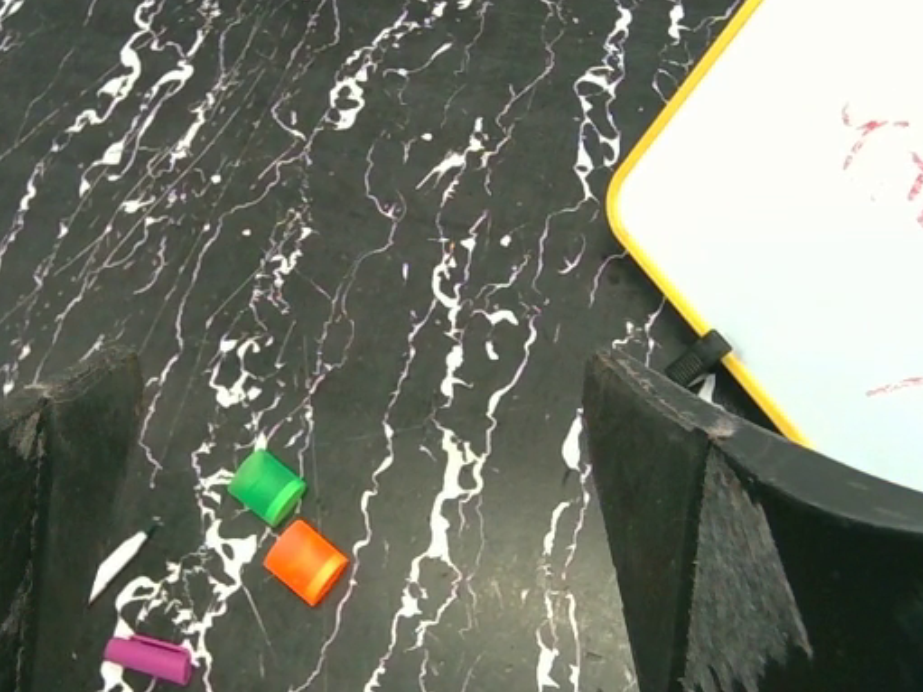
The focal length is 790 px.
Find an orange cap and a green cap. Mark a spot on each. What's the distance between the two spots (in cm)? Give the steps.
Orange cap: at (304, 561), depth ≈ 36.3 cm
Green cap: at (266, 485), depth ≈ 38.3 cm
Difference across the image ≈ 3.6 cm
Depth difference = 38.3 − 36.3 = 2.0 cm
Distance = √(difference across the image² + depth difference²) = √(3.6² + 2.0²) = 4.1 cm
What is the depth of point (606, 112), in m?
0.479
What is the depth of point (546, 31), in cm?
51.7
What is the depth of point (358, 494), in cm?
38.9
